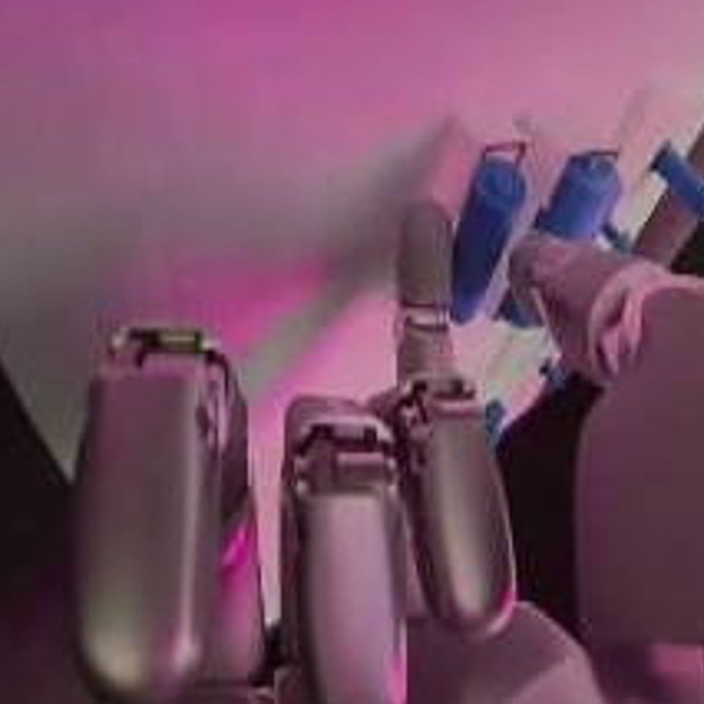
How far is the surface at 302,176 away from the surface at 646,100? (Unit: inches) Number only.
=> 6.7
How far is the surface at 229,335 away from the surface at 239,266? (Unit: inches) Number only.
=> 0.7
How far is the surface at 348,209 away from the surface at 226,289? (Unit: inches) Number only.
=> 1.4
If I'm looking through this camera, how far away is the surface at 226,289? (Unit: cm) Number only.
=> 10.7
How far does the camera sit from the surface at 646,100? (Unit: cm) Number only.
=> 16.2
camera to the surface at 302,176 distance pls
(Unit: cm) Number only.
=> 10.0
